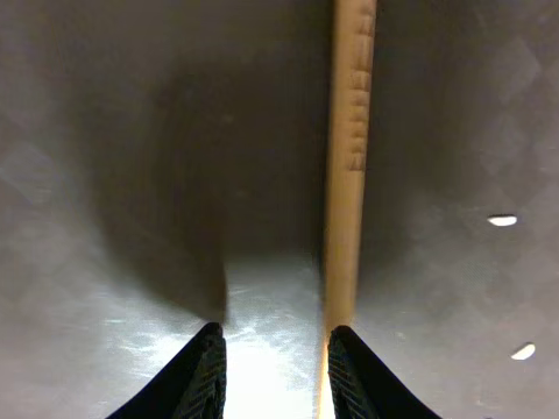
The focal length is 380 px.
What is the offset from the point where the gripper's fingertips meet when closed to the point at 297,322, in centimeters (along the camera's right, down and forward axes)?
(0.6, -0.3, 0.9)

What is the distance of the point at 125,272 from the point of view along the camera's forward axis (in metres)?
0.097

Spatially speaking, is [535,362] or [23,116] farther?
[535,362]

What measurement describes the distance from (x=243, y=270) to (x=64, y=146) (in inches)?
2.06

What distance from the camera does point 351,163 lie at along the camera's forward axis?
0.091 metres

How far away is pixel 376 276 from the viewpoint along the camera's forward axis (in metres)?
0.102

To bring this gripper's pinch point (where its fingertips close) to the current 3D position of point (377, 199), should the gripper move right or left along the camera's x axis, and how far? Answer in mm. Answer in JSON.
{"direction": "right", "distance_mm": 26}

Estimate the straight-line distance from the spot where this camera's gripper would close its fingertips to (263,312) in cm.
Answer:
1.0

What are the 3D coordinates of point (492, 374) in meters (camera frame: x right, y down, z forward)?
(0.064, 0.050, 0.113)

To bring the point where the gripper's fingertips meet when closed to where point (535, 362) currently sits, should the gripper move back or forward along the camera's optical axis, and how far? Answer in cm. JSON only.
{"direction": "forward", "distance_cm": 1.8}

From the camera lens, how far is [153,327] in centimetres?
10.1

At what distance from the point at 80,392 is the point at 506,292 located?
0.403ft

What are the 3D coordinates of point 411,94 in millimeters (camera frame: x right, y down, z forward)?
(32, -27, 90)

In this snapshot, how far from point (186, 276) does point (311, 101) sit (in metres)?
0.054

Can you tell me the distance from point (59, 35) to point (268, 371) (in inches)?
3.89

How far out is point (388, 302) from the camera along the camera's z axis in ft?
0.342

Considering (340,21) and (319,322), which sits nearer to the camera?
(340,21)

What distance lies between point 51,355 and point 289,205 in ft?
0.250

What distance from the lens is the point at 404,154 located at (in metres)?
0.094

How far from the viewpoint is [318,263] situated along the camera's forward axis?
10.0 cm

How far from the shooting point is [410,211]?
0.321 ft

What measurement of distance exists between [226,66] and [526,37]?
0.071 meters

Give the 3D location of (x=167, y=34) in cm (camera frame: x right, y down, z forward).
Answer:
(-2.5, -3.9, 8.3)

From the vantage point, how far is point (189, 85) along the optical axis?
86 mm
